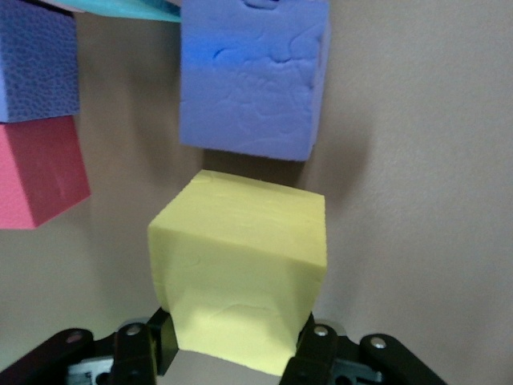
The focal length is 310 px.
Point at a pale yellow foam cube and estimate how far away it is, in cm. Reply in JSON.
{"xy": [237, 244], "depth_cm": 10.1}
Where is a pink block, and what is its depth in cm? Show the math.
Position in the image: (43, 178)
Endpoints: (34, 121), (46, 220)
Apparent span = sqrt((46 - 34)**2 + (220 - 121)**2) = 100 px
Physical span ~ 5.9 cm
Distance from the camera = focal length * physical span / apparent span = 310 * 5.9 / 100 = 18.3 cm
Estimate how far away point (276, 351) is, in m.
0.120
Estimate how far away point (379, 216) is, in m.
0.187
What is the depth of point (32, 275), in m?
0.275
